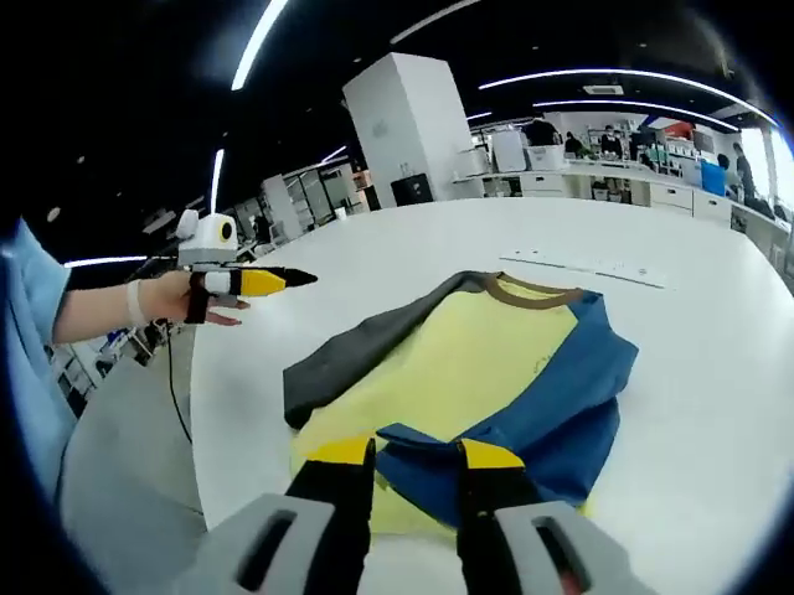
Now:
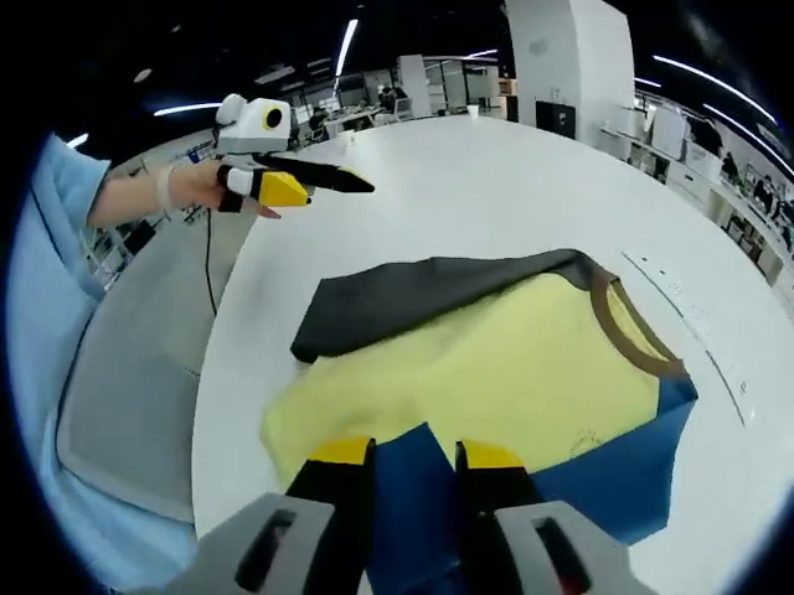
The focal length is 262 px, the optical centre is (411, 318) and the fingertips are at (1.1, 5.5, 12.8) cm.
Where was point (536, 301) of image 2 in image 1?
[451, 311]
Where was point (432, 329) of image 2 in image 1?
[386, 362]
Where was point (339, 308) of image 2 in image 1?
[314, 375]
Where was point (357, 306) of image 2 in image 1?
[326, 370]
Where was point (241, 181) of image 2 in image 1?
[219, 282]
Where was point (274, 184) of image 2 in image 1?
[254, 277]
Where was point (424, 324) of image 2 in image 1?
[379, 363]
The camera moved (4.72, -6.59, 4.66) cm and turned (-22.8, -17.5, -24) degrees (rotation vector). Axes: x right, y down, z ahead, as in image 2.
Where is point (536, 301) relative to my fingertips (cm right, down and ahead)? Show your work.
Match in image 1: (451, 311)
Lens distortion: small
With the camera's turn undone = (451, 311) rotated by (22.8, 17.5, 24) degrees = (570, 236)
Shift in y = 236 - 301 = -65 px
Pixels from centre = 236 - 318 = -82 px
Depth = (focal length * move down - pixels from centre * move ahead) / shift = (262 * (-6.59) - (-82) * 4.66) / (-65) = (-1726.58 - (-382.12)) / (-65) = -1344.46 / (-65) = 20.7 cm
Right of the camera ≈ 10.7 cm
Down from the camera ≈ -1.5 cm
From the fingertips = (right, down, depth) - fingertips = (10.7, -1.5, 20.7) - (1.1, 5.5, 12.8) = (9.6, -7.0, 7.9) cm
Between the fingers? no
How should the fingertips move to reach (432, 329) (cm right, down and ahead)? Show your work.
Match in image 1: (386, 362)
Lens distortion: small
With the camera's turn undone = (386, 362) rotated by (22.8, 17.5, 24) degrees = (472, 261)
Shift in y = 261 - 329 = -68 px
Pixels from centre = 261 - 318 = -57 px
Depth = (focal length * move down - pixels from centre * move ahead) / shift = (262 * (-6.59) - (-57) * 4.66) / (-68) = (-1726.58 - (-265.62)) / (-68) = -1460.96 / (-68) = 21.5 cm
Right of the camera = (x - centre x) * depth / focal length = (432 - 411) * 21.5 / 262 = 1.7 cm
Down from the camera = (y - centre y) * depth / focal length = (329 - 318) * 21.5 / 262 = 0.9 cm
From the fingertips = (right, down, depth) - fingertips = (1.7, 0.9, 21.5) - (1.1, 5.5, 12.8) = (0.6, -4.6, 8.7) cm
Between the fingers? no
